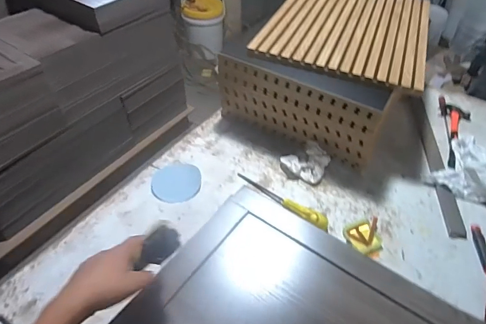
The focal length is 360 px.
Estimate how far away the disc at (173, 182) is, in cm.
86.9
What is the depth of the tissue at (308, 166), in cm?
92.6
